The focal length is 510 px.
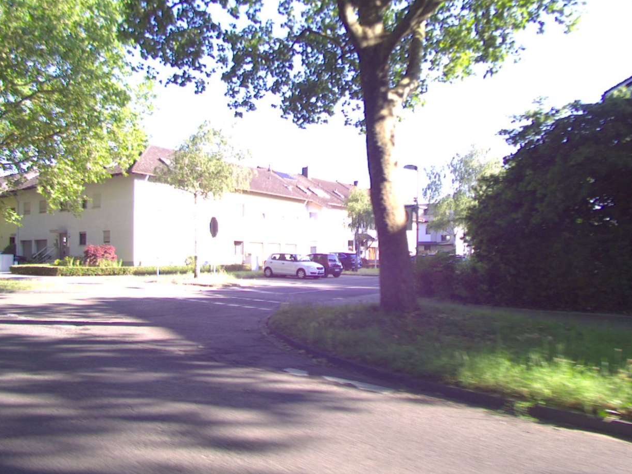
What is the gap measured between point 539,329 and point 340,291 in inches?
587

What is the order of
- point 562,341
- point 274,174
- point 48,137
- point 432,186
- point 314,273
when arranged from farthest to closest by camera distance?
1. point 432,186
2. point 274,174
3. point 314,273
4. point 48,137
5. point 562,341

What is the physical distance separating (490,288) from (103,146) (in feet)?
58.4

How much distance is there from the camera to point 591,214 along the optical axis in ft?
43.0

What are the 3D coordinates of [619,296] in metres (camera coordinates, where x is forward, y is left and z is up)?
(12.34, -7.10, -1.37)

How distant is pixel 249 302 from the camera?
16.9 m

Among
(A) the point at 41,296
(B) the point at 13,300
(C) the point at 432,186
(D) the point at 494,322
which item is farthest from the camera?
(C) the point at 432,186

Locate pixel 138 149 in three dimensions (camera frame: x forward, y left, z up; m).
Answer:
(26.25, 9.20, 4.40)

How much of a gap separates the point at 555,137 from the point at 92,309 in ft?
40.8

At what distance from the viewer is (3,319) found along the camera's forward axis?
1163cm

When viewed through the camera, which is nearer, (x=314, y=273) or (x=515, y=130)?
(x=515, y=130)

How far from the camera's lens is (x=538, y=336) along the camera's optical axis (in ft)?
25.1

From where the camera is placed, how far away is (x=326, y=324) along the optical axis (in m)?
8.70

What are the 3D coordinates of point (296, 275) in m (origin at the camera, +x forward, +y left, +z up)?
(29.29, 1.13, -2.11)

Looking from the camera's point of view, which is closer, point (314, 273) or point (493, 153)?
point (314, 273)

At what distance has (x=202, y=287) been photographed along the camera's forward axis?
2211 cm

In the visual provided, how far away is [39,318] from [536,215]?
40.7 ft

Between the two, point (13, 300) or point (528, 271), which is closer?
point (528, 271)

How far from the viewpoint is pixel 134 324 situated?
10.5 metres

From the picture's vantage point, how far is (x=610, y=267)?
12.3 meters

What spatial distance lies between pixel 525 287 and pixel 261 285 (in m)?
13.6

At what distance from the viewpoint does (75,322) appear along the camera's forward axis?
11033 millimetres

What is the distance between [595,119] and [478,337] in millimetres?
6369
